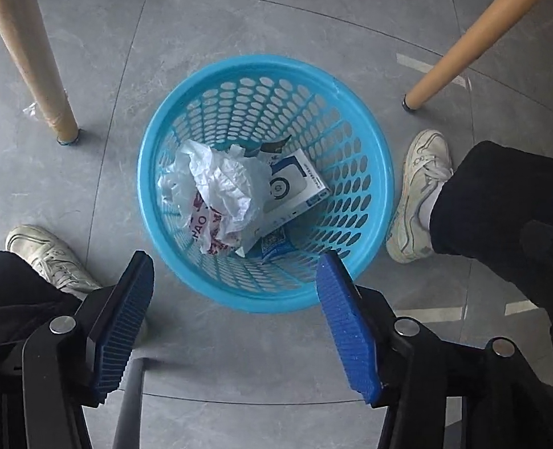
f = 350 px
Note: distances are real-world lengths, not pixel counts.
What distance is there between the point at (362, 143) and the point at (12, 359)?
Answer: 391 mm
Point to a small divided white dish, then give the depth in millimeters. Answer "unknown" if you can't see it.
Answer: unknown
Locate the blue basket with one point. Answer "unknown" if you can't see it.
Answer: (377, 162)
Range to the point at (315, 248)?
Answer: 464 mm
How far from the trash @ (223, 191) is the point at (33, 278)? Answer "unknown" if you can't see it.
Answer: 244 mm
